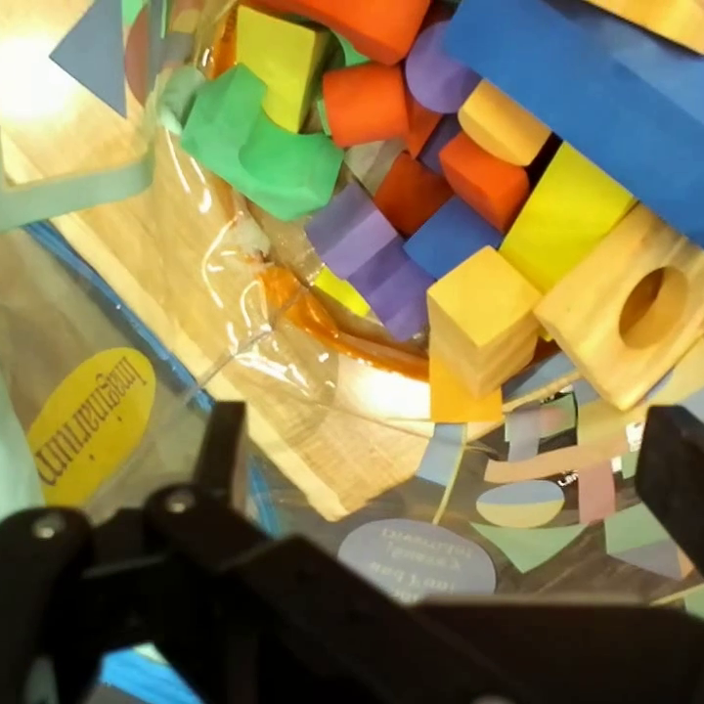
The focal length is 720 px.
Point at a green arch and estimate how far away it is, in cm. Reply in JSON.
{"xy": [275, 166], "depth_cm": 37.4}
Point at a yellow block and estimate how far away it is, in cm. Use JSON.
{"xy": [567, 216], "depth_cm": 30.3}
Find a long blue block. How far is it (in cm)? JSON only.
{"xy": [665, 137], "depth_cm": 25.1}
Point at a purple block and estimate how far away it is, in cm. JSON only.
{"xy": [362, 244], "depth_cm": 35.2}
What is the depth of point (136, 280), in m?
0.464
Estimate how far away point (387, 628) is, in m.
0.080
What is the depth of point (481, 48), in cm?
27.4
